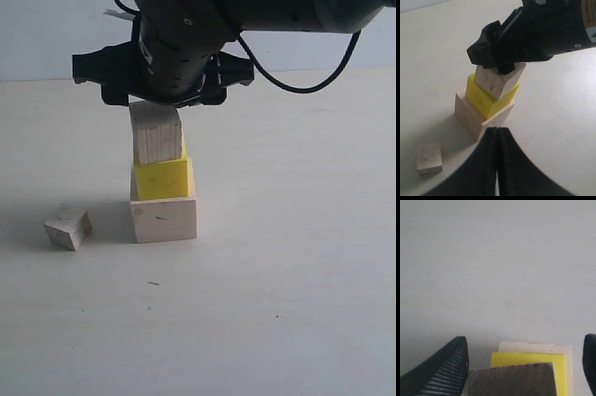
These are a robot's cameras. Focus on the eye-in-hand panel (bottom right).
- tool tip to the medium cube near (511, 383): 2 centimeters
